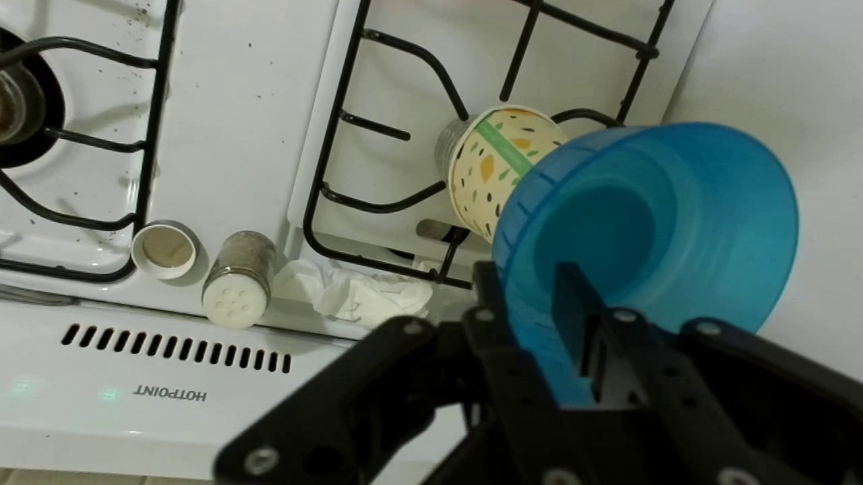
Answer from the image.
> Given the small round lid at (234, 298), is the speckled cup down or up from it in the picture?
up
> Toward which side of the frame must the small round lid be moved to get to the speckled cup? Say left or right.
right
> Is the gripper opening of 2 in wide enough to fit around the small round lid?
yep
